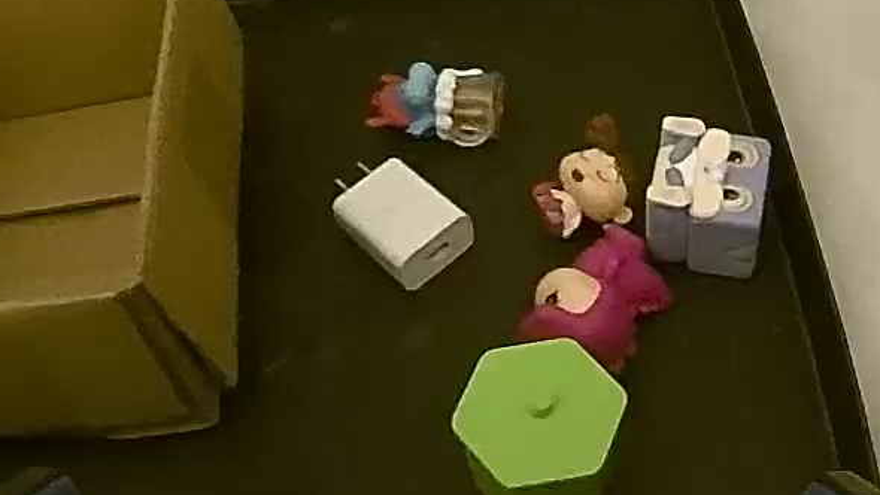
**If the white charger should be pushed away from the green hexagonal block @ (539,436), do the fingers go on its right or left side in the camera image?**
Right

**When shrinking the frame from the right edge only, which survives the crop longest, the lilac cube toy or the green hexagonal block @ (539,436)?**
The green hexagonal block

**A box must be placed so both the pink doll and the white charger are to its right in the image. Which one should it sit just beside, the white charger or the pink doll?**
The white charger

